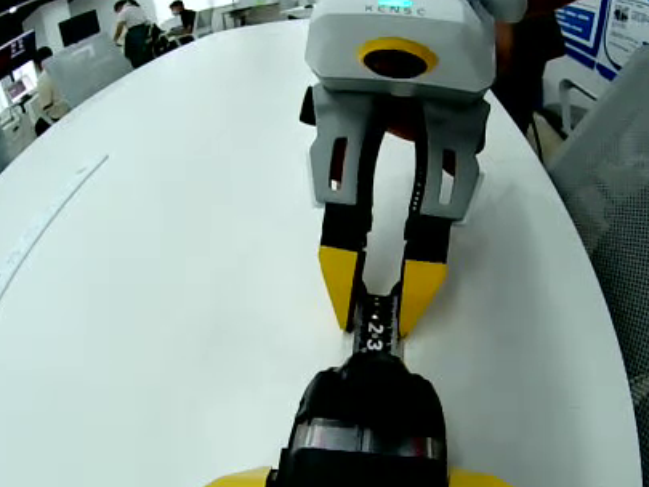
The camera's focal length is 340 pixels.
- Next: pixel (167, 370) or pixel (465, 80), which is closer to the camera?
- Looks like pixel (465, 80).
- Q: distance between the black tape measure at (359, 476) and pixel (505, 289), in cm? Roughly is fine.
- Looks like 18 centimetres.
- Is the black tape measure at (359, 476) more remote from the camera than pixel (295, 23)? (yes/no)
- No.
